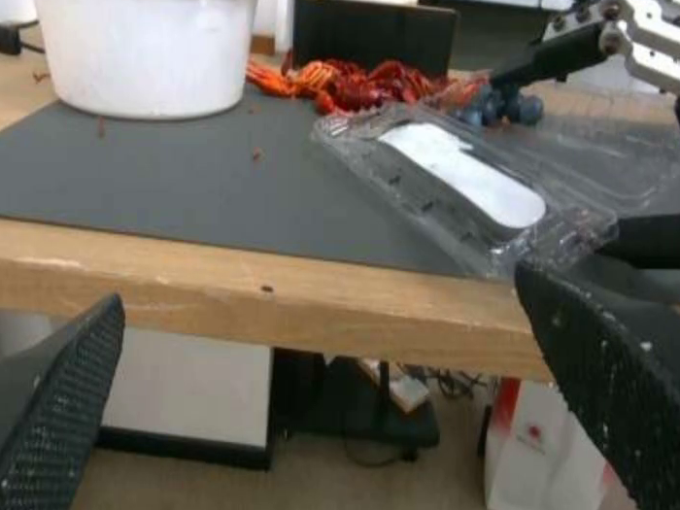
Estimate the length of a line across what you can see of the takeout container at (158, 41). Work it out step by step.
Real span ≈ 18.4 cm
Endpoints: (42, 35), (249, 47)
Span in the image = √((249 − 42)² + (47 − 35)²) = 207 px
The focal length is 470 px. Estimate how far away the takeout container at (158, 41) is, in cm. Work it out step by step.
Distance from the camera = focal length × real span / span in the image = 470 × 18.4 / 207 = 41.8 cm
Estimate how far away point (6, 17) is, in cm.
85.8
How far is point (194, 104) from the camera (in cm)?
42.9
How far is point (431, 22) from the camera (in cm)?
65.6
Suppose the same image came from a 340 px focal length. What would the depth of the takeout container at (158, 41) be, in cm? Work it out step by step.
Distance from the camera = focal length × real span / span in the image = 340 × 18.4 / 207 = 30.2 cm
